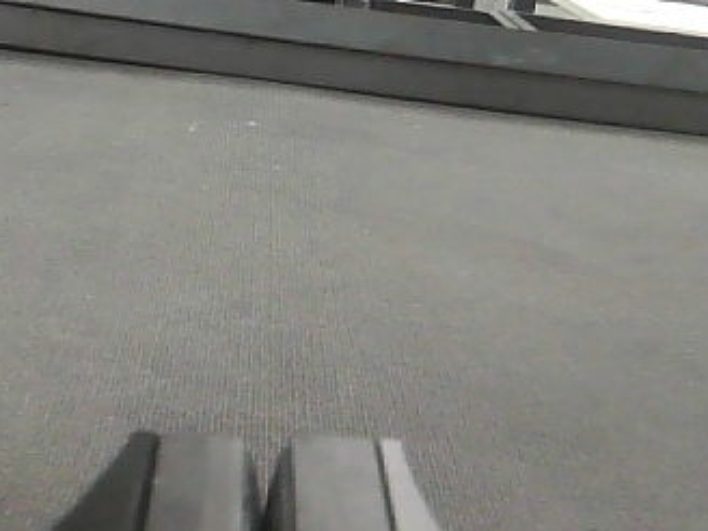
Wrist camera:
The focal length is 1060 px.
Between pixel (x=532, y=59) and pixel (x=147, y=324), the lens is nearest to pixel (x=147, y=324).
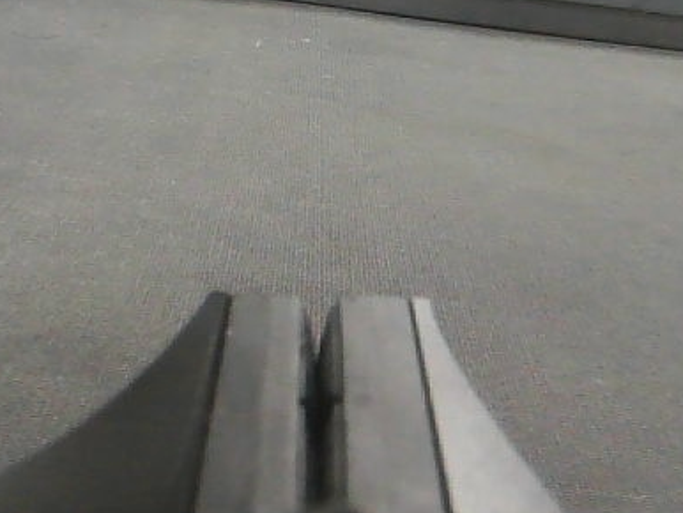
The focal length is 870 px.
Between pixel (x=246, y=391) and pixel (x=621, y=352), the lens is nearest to pixel (x=246, y=391).
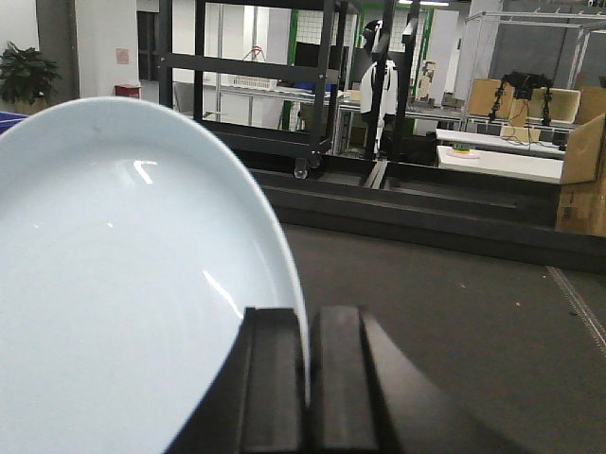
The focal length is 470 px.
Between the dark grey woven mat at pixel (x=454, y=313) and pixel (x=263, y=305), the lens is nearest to pixel (x=263, y=305).
